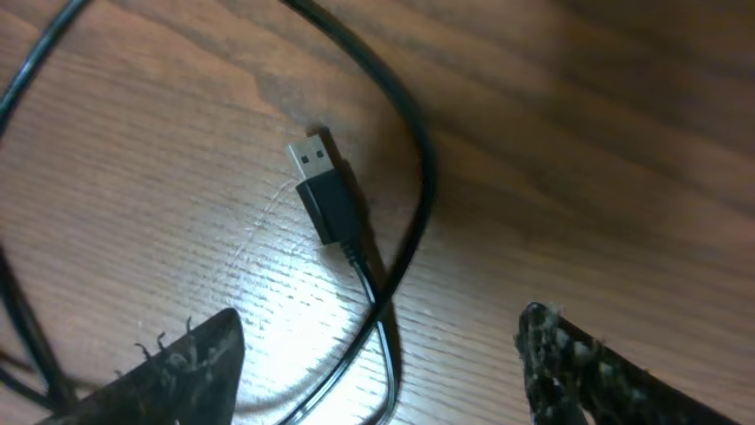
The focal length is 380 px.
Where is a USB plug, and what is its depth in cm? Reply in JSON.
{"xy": [326, 195], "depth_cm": 11.8}
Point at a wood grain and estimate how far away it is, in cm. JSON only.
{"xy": [585, 96], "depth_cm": 11.6}
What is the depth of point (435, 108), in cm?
12.1
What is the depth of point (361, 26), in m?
0.120
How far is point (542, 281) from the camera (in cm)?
12.4
